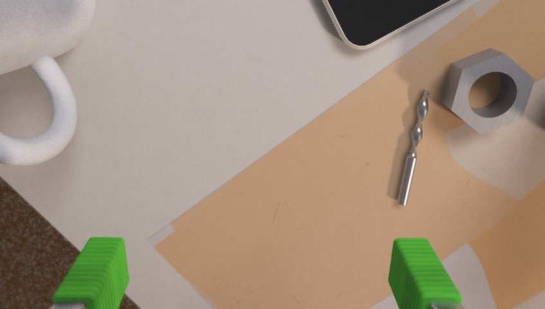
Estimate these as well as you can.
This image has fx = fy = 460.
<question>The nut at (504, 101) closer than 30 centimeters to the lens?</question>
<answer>Yes.</answer>
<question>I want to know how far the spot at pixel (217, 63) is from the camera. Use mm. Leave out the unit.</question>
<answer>223</answer>
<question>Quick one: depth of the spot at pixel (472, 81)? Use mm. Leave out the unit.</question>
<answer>203</answer>
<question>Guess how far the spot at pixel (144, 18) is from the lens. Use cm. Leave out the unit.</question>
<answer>21.7</answer>
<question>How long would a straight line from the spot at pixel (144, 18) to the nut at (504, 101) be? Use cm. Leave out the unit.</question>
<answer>17.2</answer>
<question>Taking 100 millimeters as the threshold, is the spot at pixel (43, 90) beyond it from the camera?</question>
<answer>Yes.</answer>
